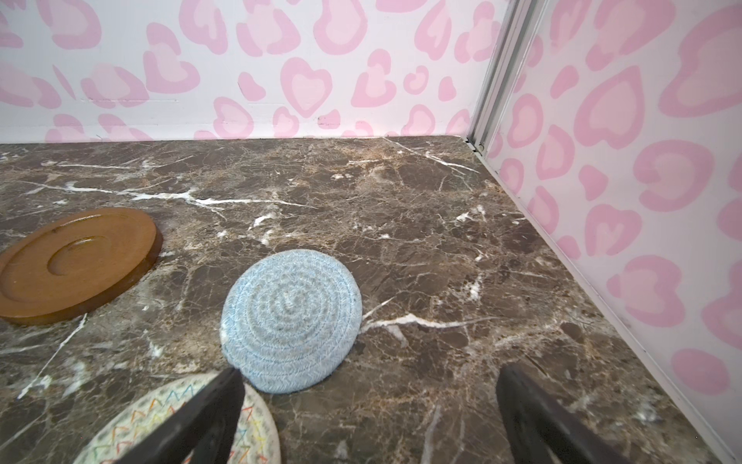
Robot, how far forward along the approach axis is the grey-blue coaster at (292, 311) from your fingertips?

90 mm.

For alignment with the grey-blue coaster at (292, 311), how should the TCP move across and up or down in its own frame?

Left 56 mm and down 52 mm.

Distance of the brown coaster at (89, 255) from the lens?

221 mm.

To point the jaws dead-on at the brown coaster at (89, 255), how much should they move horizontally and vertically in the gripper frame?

Left 235 mm and down 29 mm.

